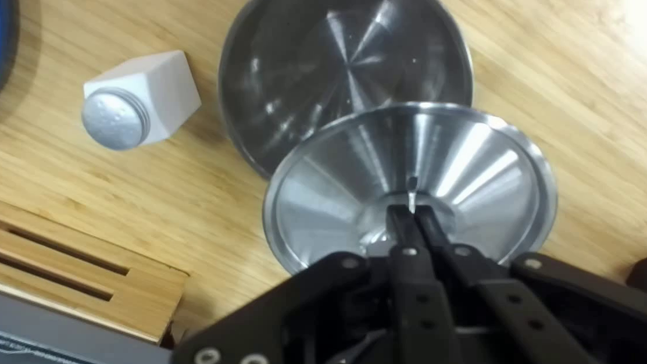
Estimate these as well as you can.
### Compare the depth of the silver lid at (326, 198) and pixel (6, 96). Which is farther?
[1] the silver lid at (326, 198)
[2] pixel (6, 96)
[2]

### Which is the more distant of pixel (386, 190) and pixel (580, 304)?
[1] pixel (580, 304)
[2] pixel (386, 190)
[2]

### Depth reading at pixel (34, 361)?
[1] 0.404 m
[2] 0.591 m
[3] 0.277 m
[3]

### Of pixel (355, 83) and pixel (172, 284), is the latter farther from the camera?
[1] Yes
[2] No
[1]

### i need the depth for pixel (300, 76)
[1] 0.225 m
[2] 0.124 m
[1]

